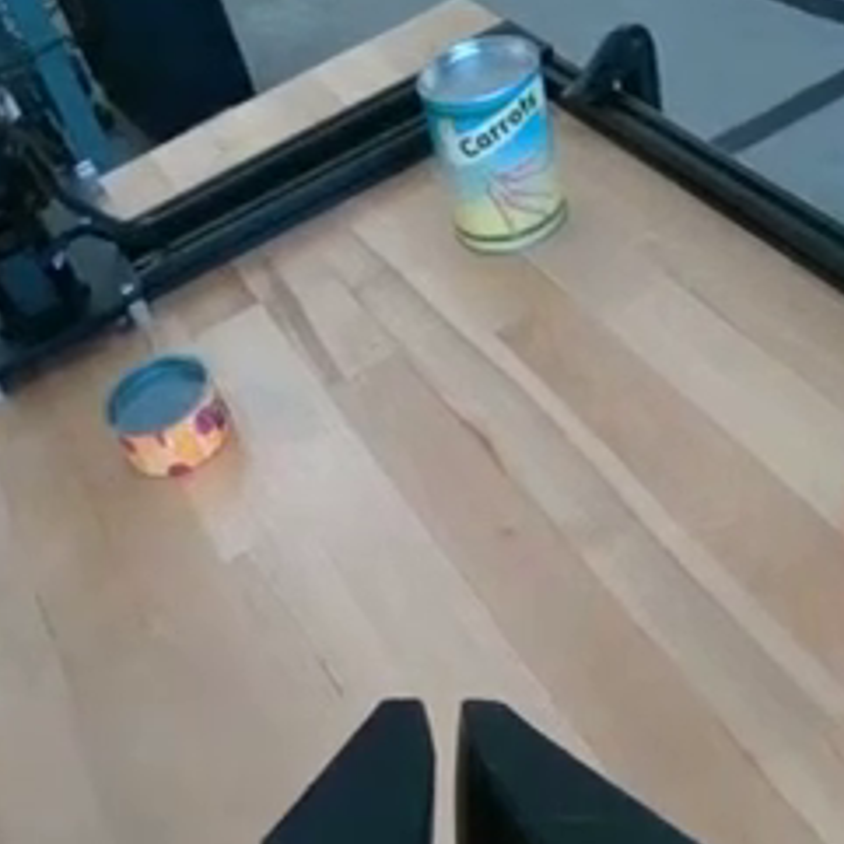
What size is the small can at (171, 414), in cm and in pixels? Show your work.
Physical size ≈ 5.7 cm
Endpoints: (121, 440), (215, 393)
Size in the image = √((215 − 121)² + (440 − 393)²) = 105 px
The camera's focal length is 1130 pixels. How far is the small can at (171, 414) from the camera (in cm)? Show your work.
Depth = focal length × physical size / size in the image = 1130 × 5.7 / 105 = 61.3 cm
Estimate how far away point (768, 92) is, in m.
2.219
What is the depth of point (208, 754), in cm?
49.5
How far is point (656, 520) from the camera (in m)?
0.506
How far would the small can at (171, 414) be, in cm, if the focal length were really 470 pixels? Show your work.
Depth = focal length × physical size / size in the image = 470 × 5.7 / 105 = 25.5 cm
